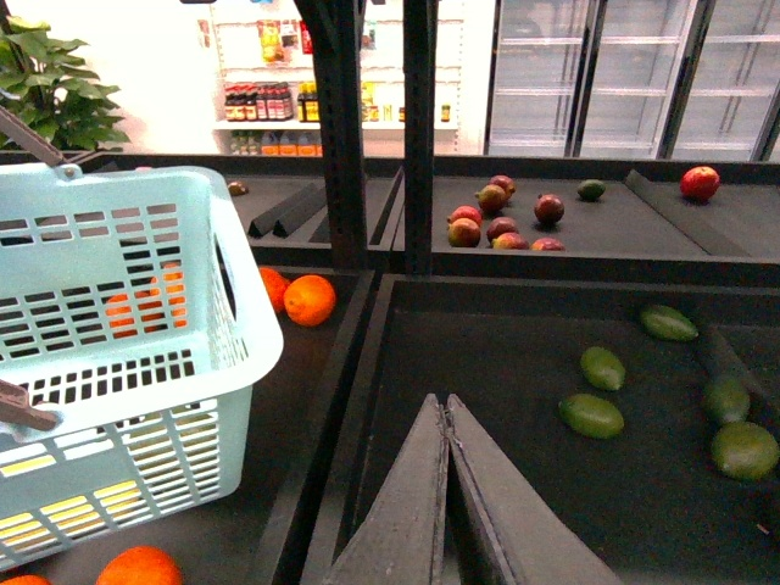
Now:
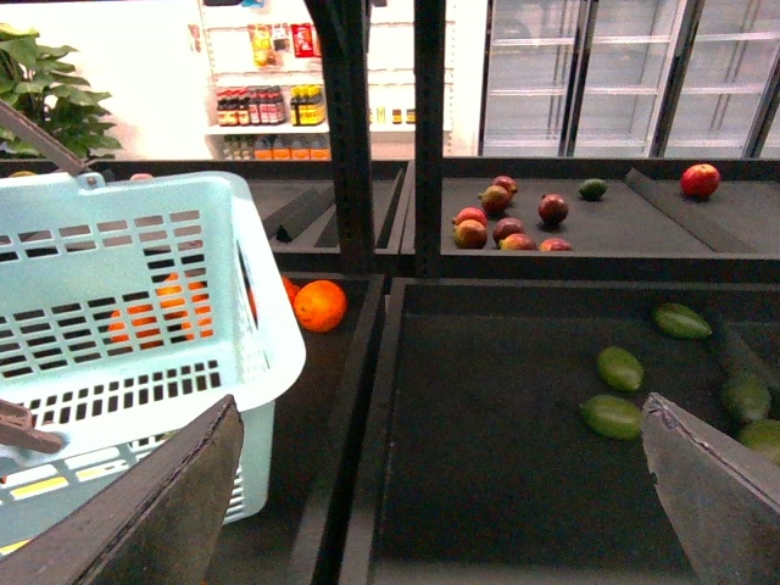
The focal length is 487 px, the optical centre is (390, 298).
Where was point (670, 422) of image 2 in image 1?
on the gripper
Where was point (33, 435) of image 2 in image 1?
moved
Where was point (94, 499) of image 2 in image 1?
on the gripper
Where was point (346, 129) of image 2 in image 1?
moved
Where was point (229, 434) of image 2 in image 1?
on the gripper
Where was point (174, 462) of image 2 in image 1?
on the gripper
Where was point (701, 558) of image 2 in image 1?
on the gripper
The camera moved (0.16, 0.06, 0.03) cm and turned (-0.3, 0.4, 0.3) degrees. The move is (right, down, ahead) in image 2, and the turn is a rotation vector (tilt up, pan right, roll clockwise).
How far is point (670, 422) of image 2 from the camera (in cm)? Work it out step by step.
Same point in image 1: it moves with the camera, so can't triangulate
Estimated depth ≈ 8.9 cm
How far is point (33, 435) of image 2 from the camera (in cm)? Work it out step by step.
Same point in image 1: it moved, so can't triangulate
Estimated depth ≈ 20.9 cm
